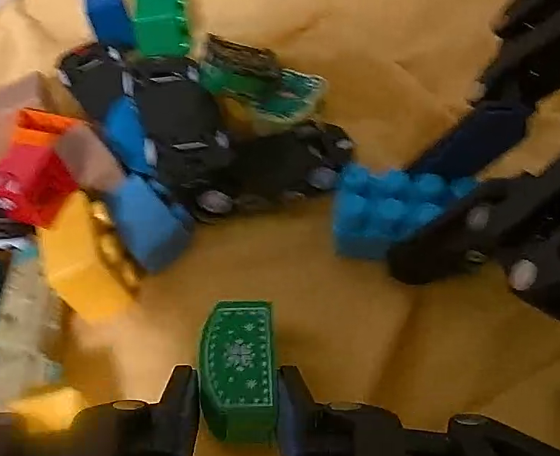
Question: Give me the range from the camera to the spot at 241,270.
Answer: 19.0 cm, roughly.

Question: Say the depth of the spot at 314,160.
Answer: It's about 20.2 cm away.

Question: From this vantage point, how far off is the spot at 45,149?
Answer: Depth: 17.2 cm.

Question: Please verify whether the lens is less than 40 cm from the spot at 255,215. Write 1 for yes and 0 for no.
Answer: 1

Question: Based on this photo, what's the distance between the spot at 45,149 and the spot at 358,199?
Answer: My estimate is 10.2 cm.

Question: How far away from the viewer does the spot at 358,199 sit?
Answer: 18.2 cm from the camera.

